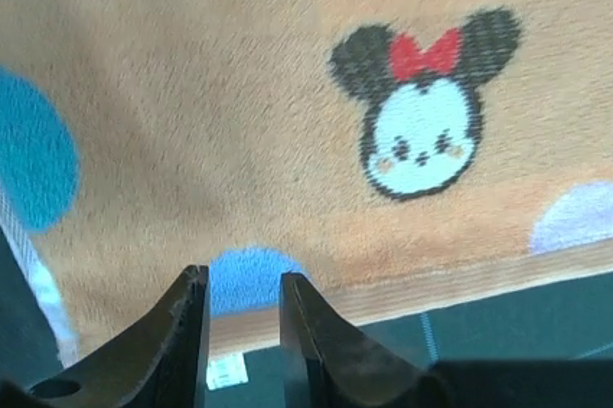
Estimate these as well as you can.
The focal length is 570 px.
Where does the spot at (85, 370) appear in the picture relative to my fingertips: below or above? below
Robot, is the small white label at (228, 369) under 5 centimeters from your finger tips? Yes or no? no
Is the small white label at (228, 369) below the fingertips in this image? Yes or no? yes
